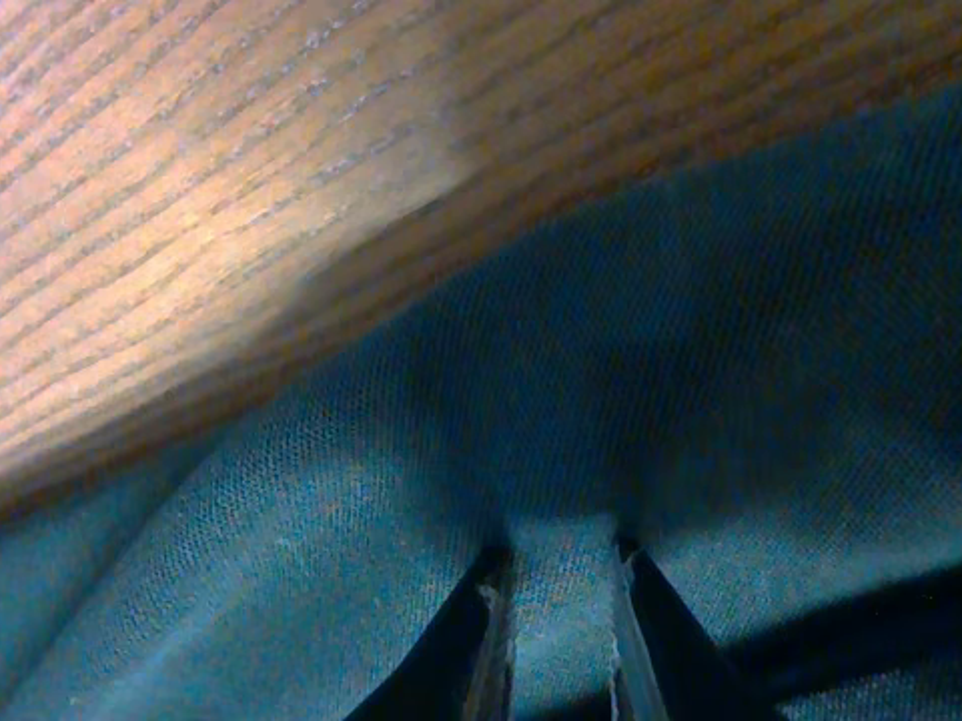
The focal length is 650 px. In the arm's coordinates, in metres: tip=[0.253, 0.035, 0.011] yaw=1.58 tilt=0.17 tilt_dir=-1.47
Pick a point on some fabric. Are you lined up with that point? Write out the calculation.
Fabric: at (828, 363)
Spot straight below the gripper: (569, 542)
Error right in the picture ≈ 0.035 m
Error up in the picture ≈ 0.033 m
Picture right, in the arm's axes = (cos(yaw), sin(yaw)) = (cos(1.58), sin(1.58)) = (-0.009, 1.000)
Picture up, in the arm's axes = (-sin(yaw), cos(yaw)) = (-1.000, -0.009)
Move = error right × picture right + error up × picture up = 0.035 × (-0.009, 1.000) + 0.033 × (-1.000, -0.009) = (-0.033, 0.035) m
Goal = tip + move = (0.253, 0.035) + (-0.033, 0.035) = (0.220, 0.070) m
Length of the move = √((-0.033)² + 0.035²) = 0.048 m
Lined up (within 0.02 m)? 0.048 ≥ 0.02, so no
